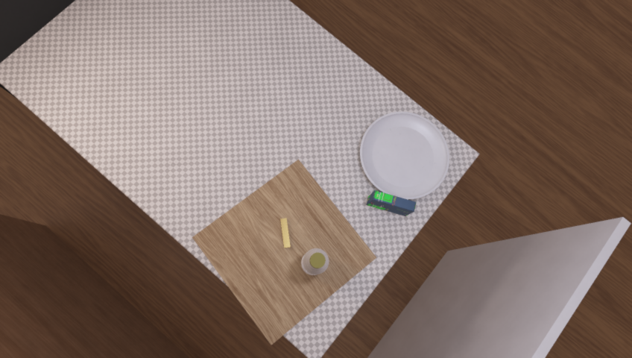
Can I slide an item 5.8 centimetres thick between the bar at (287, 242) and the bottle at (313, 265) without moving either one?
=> no
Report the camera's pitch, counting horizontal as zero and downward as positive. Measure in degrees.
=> 76°
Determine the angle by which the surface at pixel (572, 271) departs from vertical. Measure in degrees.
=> 0°
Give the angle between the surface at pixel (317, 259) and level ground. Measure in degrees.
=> 0°
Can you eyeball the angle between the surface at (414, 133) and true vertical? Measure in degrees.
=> 88°
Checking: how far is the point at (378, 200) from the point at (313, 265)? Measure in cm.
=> 21.0 centimetres
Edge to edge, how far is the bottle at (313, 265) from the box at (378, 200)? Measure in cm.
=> 15.4 centimetres
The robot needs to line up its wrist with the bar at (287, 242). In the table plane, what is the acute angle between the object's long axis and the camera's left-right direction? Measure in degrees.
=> 82°
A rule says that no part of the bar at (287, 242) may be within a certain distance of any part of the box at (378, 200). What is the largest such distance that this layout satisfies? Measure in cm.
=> 18.6 centimetres
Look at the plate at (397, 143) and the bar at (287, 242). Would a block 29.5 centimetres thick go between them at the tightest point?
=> no
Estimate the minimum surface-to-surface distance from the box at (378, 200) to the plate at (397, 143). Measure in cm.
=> 0.9 centimetres
